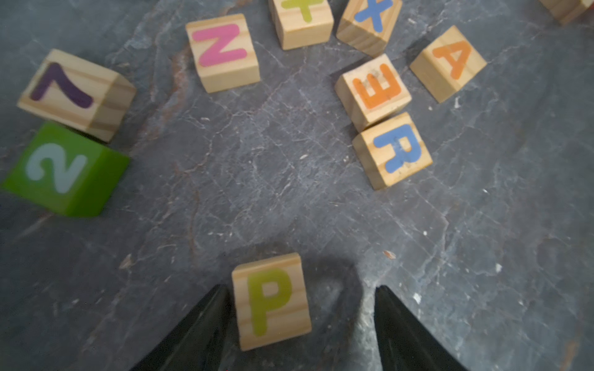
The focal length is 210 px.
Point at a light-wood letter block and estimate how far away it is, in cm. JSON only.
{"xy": [77, 93], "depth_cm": 9.2}
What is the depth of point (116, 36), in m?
0.112
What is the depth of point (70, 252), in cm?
9.4
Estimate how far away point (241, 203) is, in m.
0.107
